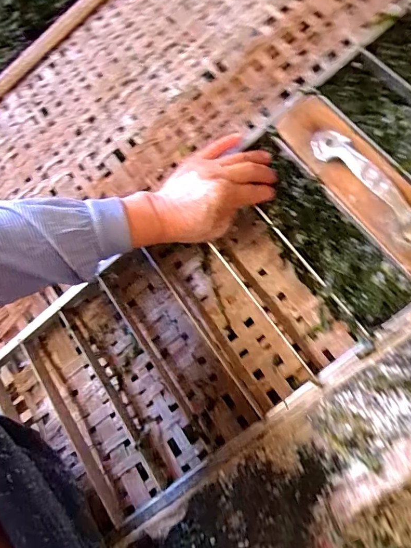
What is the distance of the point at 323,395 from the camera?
357 mm

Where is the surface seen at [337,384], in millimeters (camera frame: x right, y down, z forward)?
(117, 97, 355)

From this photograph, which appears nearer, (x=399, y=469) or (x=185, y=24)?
(x=399, y=469)

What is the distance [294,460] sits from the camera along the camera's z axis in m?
0.355

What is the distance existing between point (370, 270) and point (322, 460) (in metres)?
0.176

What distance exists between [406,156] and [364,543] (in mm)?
345

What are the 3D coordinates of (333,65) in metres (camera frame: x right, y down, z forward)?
(0.136, -0.225, 0.400)

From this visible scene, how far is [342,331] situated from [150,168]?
11.06 inches

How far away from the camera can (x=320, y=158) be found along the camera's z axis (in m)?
0.385

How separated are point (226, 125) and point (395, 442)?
36.0cm

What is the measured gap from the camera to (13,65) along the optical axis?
22.14 inches

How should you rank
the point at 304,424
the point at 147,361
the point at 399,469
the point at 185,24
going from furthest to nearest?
1. the point at 185,24
2. the point at 147,361
3. the point at 304,424
4. the point at 399,469

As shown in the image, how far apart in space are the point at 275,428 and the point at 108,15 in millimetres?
580

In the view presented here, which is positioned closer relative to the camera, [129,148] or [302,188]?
[302,188]

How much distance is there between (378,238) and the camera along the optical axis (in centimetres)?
36.6

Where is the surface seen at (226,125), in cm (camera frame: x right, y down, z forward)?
(2.5, -17.8, 44.5)

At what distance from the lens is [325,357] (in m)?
0.388

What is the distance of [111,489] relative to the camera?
432mm

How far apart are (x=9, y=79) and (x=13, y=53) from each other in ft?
0.279

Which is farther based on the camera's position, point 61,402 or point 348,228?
point 61,402

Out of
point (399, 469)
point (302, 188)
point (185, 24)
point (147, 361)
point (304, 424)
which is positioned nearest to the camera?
point (399, 469)

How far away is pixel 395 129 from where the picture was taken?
39.1 cm

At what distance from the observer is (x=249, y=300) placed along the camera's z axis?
419 millimetres
